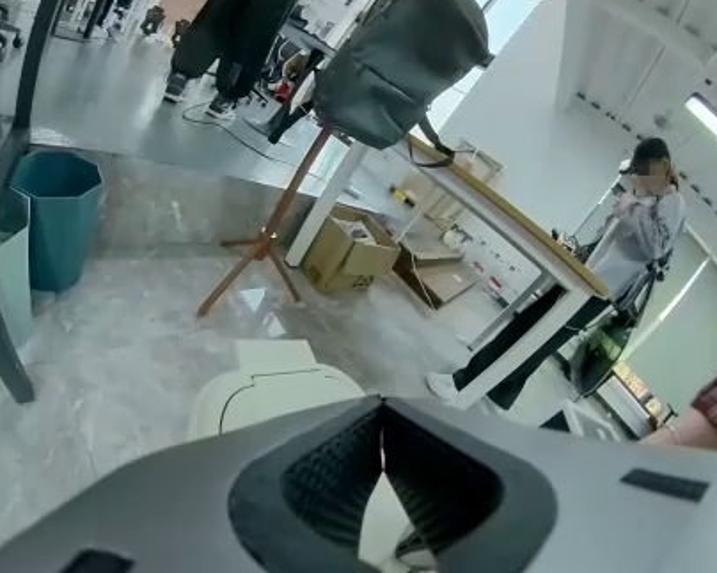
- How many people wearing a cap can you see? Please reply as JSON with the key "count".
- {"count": 1}
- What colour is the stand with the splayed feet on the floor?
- Reddish brown
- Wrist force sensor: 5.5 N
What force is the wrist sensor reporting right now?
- The wrist force sensor reads 5.5 N.
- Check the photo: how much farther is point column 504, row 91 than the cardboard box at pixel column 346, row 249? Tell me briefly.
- Just about 1745 mm.
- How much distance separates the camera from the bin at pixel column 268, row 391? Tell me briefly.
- Somewhere near 278 mm.
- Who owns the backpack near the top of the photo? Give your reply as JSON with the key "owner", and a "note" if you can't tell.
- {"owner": null, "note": "The photo can't show who owns the backpack."}
